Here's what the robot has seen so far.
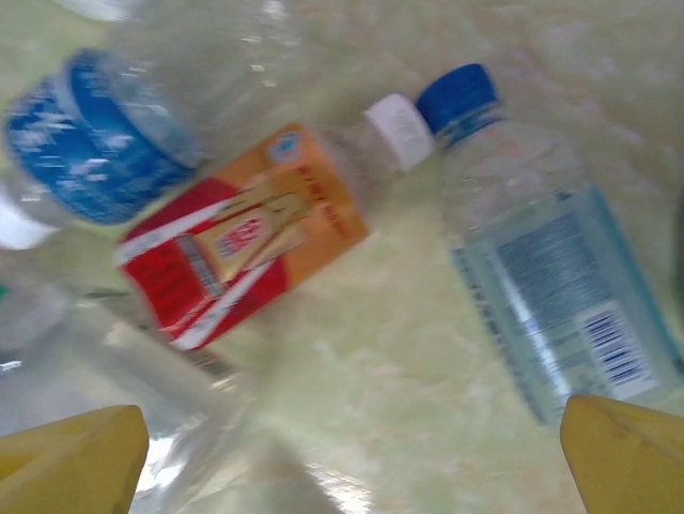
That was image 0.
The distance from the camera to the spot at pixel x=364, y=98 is twenty-one centimetres.
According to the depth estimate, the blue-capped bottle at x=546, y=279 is fifteen centimetres from the camera.
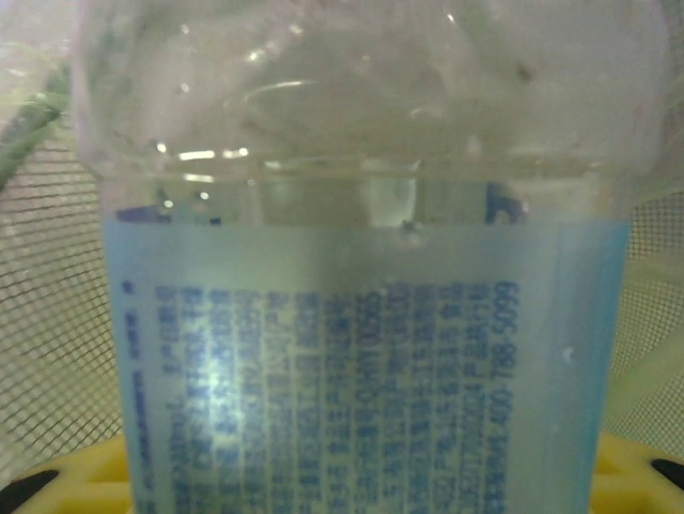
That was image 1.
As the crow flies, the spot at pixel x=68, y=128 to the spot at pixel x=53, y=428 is nine centimetres.
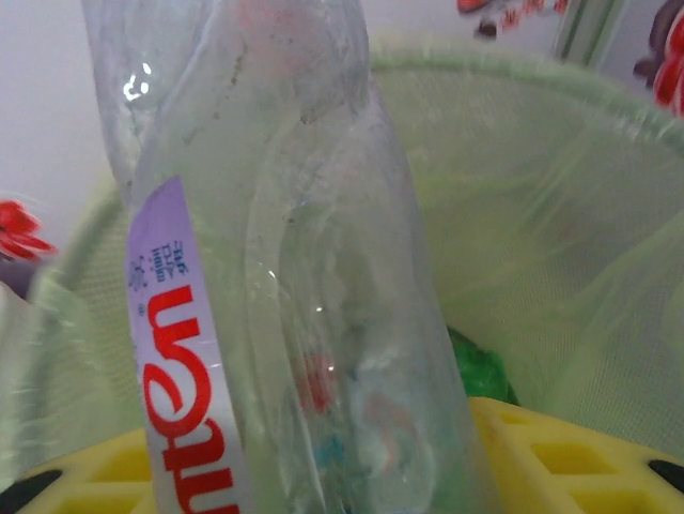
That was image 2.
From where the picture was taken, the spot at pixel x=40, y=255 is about forty-six centimetres away.
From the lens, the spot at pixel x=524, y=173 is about twenty-three centimetres away.
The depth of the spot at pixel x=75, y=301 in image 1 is thirteen centimetres.
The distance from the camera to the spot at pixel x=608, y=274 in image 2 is twenty-one centimetres.
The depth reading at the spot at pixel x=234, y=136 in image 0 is nineteen centimetres.
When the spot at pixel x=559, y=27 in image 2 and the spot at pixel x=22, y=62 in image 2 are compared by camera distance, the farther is the spot at pixel x=559, y=27 in image 2.
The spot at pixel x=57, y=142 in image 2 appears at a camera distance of thirty-six centimetres.
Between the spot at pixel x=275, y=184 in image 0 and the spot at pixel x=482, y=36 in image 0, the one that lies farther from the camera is the spot at pixel x=482, y=36 in image 0.
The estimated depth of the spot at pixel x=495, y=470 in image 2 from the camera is seven centimetres.
